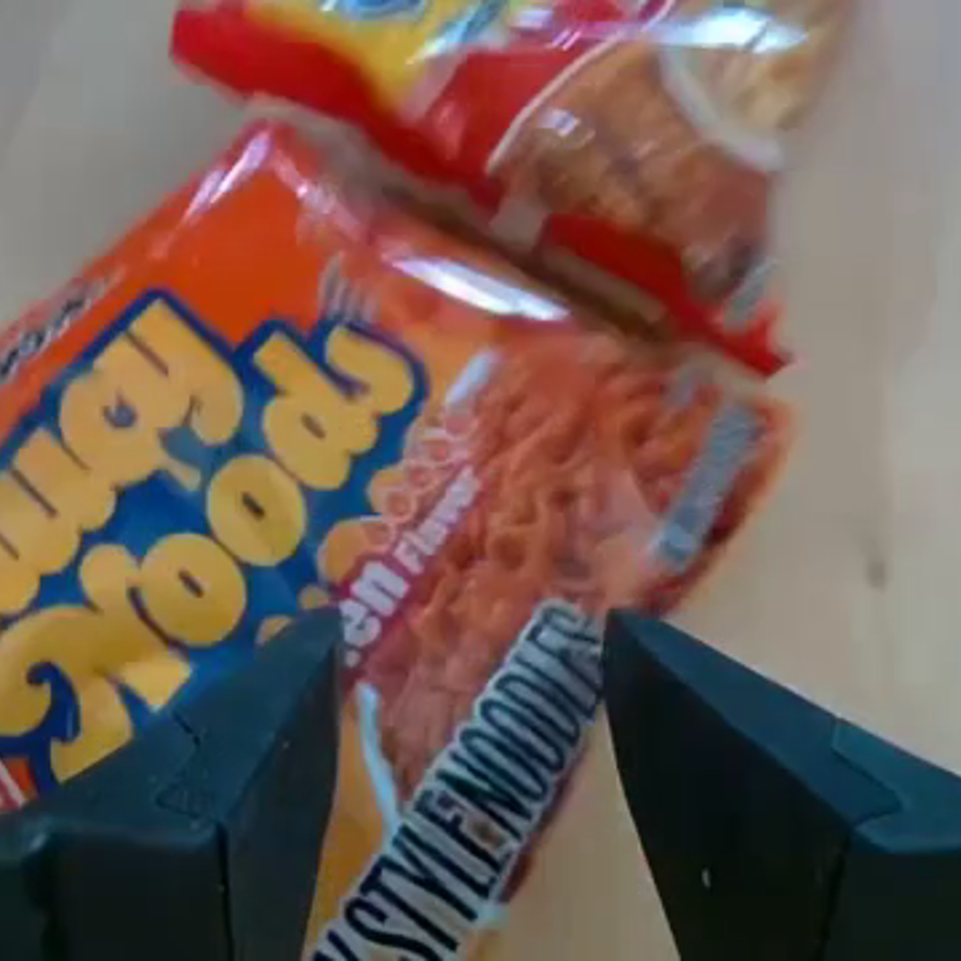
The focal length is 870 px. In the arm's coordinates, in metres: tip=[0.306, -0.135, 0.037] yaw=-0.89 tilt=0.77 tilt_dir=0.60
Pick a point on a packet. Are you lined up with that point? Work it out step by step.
Packet: at (294, 423)
Going straight down, the gripper lands at: (460, 655)
Offset right in the image ≈ -0.023 m
Offset up in the image ≈ 0.033 m
Image right, in the arm's axes = (cos(yaw), sin(yaw)) = (cos(-0.89), sin(-0.89)) = (0.629, -0.777)
Image up, in the arm's axes = (-sin(yaw), cos(yaw)) = (0.777, 0.629)
Move = offset right × image right + offset up × image up = -0.023 × (0.629, -0.777) + 0.033 × (0.777, 0.629) = (0.011, 0.039) m
Goal = tip + move = (0.306, -0.135) + (0.011, 0.039) = (0.317, -0.096) m
Distance to move = √(0.011² + 0.039²) = 0.041 m
Lined up (within 0.02 m)? 0.041 ≥ 0.02, so no
